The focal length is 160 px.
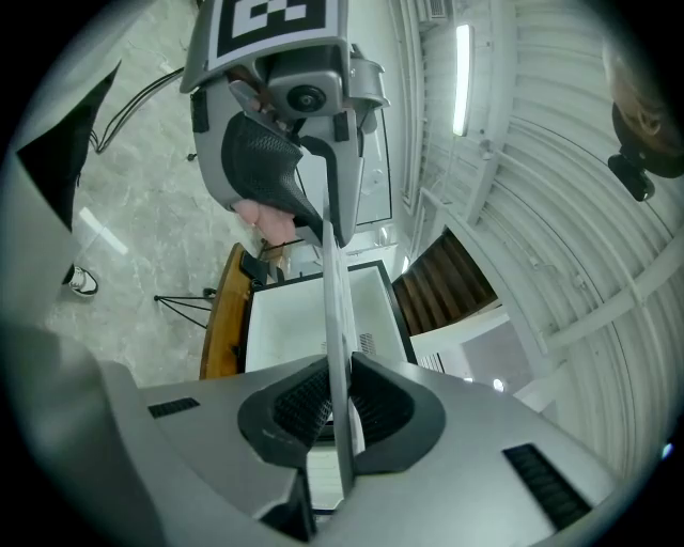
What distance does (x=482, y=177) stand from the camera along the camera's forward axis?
1239 mm

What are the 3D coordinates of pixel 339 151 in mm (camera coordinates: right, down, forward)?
(-4, -85, 99)

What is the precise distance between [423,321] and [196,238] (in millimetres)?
3031

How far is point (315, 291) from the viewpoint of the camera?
1.781 ft

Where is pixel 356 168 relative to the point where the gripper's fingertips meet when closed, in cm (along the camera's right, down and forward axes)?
(1.6, -12.9, 0.0)

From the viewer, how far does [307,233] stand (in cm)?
13.0

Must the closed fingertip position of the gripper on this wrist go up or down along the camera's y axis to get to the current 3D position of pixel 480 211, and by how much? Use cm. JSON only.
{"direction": "up", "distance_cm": 79.8}

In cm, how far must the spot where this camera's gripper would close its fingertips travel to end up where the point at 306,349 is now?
54.6

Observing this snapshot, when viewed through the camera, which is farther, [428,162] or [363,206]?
[428,162]

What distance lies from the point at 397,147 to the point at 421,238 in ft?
5.800

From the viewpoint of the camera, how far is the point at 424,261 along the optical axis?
8.301 ft

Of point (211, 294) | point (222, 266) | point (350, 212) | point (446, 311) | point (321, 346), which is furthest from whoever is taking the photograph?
point (446, 311)

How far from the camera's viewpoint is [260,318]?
482 mm

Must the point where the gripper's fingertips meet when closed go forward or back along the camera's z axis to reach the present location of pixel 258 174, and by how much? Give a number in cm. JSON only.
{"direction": "back", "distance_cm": 2.2}

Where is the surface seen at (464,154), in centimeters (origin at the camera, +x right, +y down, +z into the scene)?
(150.5, -147.5, 147.8)

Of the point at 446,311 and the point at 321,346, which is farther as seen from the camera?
the point at 446,311

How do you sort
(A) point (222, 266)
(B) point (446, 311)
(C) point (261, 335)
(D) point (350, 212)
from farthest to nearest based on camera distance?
(B) point (446, 311), (A) point (222, 266), (C) point (261, 335), (D) point (350, 212)

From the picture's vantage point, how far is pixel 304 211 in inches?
4.43

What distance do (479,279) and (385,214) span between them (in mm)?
1424

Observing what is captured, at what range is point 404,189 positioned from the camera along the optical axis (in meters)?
2.811

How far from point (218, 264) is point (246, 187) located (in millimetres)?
1743

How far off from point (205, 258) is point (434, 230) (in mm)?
3035

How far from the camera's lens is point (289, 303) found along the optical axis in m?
0.556

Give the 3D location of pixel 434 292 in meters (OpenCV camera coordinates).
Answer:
(1.399, 0.324, 2.315)

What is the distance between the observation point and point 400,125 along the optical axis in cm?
196.5

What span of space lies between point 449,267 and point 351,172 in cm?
252.7

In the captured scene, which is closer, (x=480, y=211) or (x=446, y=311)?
(x=480, y=211)
